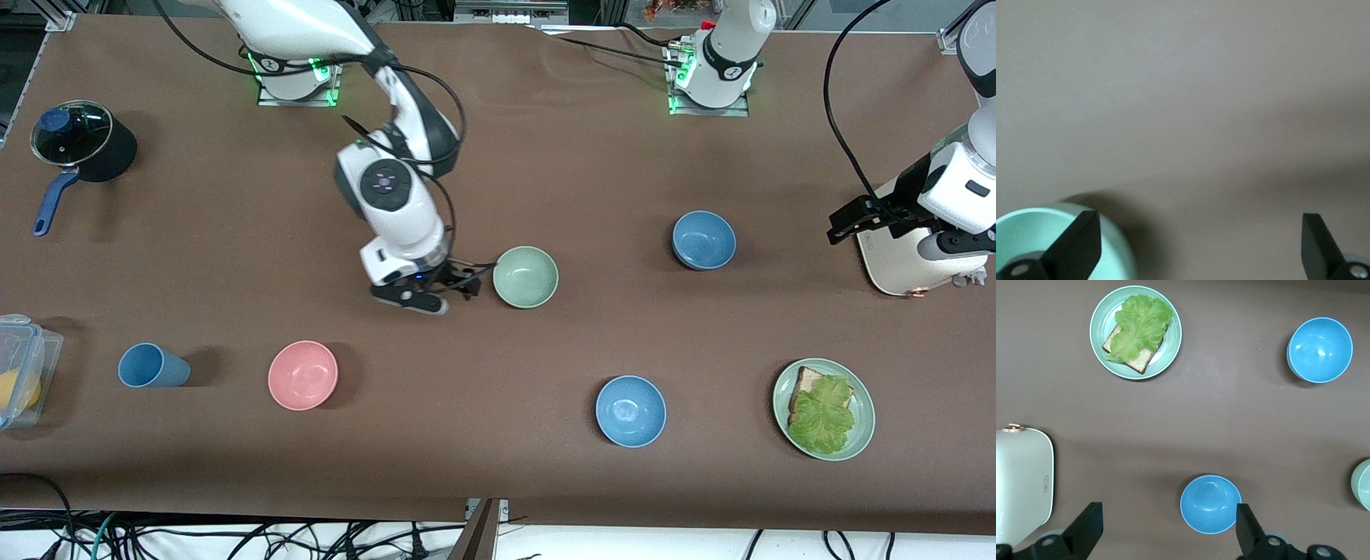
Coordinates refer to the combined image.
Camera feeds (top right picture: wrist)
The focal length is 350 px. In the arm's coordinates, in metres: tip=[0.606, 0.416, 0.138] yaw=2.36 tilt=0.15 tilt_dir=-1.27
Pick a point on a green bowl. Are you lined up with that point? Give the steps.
Green bowl: at (1032, 229)
Spot straight below the gripper: (1234, 157)
Error right in the image ~ -0.170 m
Error up in the image ~ -0.057 m
Image right, in the arm's axes = (cos(yaw), sin(yaw)) = (cos(2.36), sin(2.36)) = (-0.710, 0.704)
Image up, in the arm's axes = (-sin(yaw), cos(yaw)) = (-0.704, -0.710)
Move = error right * image right + error up * image up = -0.170 * (-0.710, 0.704) + (-0.057) * (-0.704, -0.710) = (0.161, -0.079) m
Goal = tip + move = (0.606, 0.416) + (0.161, -0.079) = (0.767, 0.337) m
Length of the move = sqrt(0.161**2 + (-0.079)**2) = 0.179 m
Lined up (within 0.02 m)? 0.179 >= 0.02, so no
